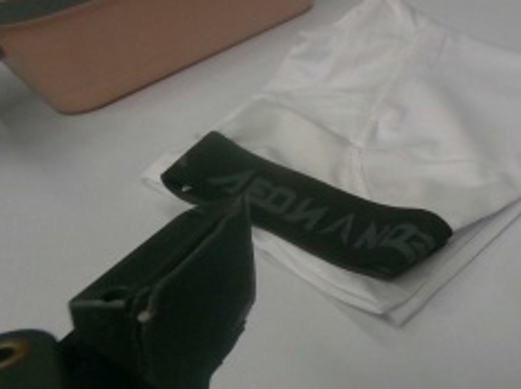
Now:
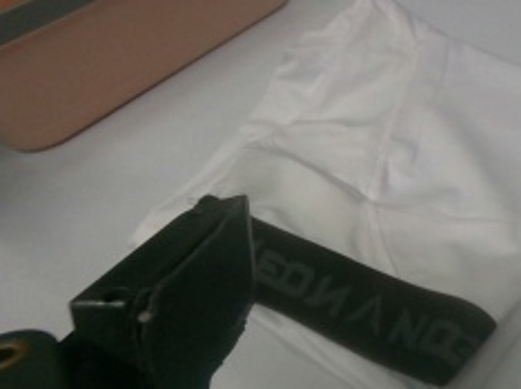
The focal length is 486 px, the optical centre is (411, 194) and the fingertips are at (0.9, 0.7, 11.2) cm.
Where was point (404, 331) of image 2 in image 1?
[369, 237]
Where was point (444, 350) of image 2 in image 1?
[399, 242]
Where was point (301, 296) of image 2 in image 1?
[282, 213]
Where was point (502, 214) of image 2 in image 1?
[474, 156]
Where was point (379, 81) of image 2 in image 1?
[379, 59]
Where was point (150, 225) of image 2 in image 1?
[161, 165]
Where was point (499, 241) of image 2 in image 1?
[469, 176]
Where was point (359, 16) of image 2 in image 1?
[367, 8]
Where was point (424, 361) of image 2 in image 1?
[381, 257]
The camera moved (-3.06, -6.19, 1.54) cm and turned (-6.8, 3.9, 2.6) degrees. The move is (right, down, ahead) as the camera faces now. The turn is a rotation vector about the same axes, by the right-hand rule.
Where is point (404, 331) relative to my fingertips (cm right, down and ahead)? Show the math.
Same point in image 1: (369, 237)
Lens distortion: small
With the camera's turn undone = (369, 237) rotated by (6.8, -3.9, -2.6) degrees = (336, 182)
Disparity in y = 182 − 331 = -149 px
Pixels from centre = 182 − 194 = -12 px
Depth = (focal length × move down − pixels from centre × move ahead) ÷ disparity = (486 × (-6.19) − (-12) × 1.54) ÷ (-149) = (-3008.34 − (-18.48)) ÷ (-149) = -2989.86 ÷ (-149) = 20.1 cm
Right of the camera = (x − centre x) × depth ÷ focal length = (404 − 411) × 20.1 ÷ 486 = -0.3 cm
Down from the camera = (y − centre y) × depth ÷ focal length = (331 − 194) × 20.1 ÷ 486 = 5.7 cm
From the fingertips = (right, down, depth) − fingertips = (-0.3, 5.7, 20.1) − (0.9, 0.7, 11.2) = (-1.2, 5.0, 8.9) cm
Would the fingertips close on that exact spot? no
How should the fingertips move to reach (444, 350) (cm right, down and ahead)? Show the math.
Same point in image 1: (399, 242)
Lens distortion: small
With the camera's turn undone = (399, 242) rotated by (6.8, -3.9, -2.6) degrees = (367, 185)
Disparity in y = 185 − 350 = -165 px
Pixels from centre = 185 − 194 = -9 px
Depth = (focal length × move down − pixels from centre × move ahead) ÷ disparity = (486 × (-6.19) − (-9) × 1.54) ÷ (-165) = (-3008.34 − (-13.86)) ÷ (-165) = -2994.48 ÷ (-165) = 18.1 cm
Right of the camera = (x − centre x) × depth ÷ focal length = (444 − 411) × 18.1 ÷ 486 = 1.2 cm
Down from the camera = (y − centre y) × depth ÷ focal length = (350 − 194) × 18.1 ÷ 486 = 5.8 cm
From the fingertips = (right, down, depth) − fingertips = (1.2, 5.8, 18.1) − (0.9, 0.7, 11.2) = (0.3, 5.1, 6.9) cm
Would the fingertips close on that exact spot? no
